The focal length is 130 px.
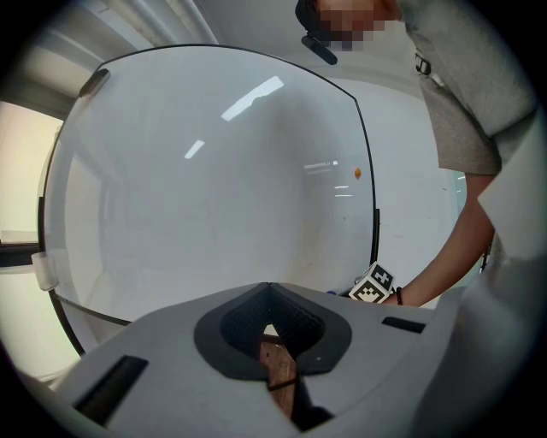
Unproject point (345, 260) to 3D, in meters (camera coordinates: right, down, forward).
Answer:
(0.242, 0.138, 0.384)

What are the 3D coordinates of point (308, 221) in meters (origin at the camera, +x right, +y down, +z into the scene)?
(0.092, 0.008, 0.323)

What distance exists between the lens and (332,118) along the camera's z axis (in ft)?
1.20

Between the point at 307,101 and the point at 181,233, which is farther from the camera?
the point at 307,101

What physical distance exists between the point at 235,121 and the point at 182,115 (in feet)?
0.41

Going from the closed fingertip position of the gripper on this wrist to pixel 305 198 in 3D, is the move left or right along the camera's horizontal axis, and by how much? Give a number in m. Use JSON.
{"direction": "right", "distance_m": 0.074}

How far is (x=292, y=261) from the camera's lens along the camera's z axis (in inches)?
12.16

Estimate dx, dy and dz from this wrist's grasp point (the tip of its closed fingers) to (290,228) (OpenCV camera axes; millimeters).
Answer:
(33, -30, 194)

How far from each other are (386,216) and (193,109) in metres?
1.09

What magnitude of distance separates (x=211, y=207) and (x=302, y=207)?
0.690 feet

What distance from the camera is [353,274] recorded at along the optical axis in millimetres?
407

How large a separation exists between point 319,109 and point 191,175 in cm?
44.3

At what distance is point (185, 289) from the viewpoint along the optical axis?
0.22 meters

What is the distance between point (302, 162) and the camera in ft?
1.03

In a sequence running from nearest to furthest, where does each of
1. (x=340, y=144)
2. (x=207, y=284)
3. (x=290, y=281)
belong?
(x=207, y=284) < (x=290, y=281) < (x=340, y=144)

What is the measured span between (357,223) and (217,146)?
47.5cm

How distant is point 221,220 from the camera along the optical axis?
0.25 metres

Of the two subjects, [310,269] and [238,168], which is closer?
[238,168]

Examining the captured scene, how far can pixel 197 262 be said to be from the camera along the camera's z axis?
233 millimetres

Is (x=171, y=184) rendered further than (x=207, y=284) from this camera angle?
No

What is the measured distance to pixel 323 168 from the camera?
340mm

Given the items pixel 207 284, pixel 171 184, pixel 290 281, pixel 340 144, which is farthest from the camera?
pixel 340 144

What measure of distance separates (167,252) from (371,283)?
43.3cm

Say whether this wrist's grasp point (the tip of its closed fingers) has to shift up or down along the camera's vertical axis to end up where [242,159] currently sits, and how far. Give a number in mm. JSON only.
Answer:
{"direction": "up", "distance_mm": 182}

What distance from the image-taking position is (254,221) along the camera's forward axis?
273 mm

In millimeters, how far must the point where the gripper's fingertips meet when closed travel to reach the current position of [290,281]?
229

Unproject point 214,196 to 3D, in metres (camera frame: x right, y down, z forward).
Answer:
(-0.118, -0.045, 0.243)
